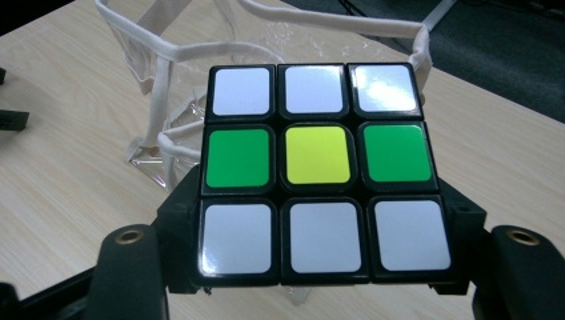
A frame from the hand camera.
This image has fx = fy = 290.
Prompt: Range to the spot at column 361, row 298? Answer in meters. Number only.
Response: 0.27

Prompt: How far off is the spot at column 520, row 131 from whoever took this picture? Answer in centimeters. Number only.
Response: 39

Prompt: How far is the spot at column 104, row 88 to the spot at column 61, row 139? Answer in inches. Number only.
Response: 3

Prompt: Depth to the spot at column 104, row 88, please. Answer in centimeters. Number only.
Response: 39

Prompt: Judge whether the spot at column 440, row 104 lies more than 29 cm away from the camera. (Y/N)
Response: Y

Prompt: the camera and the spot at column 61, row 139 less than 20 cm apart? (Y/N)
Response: N

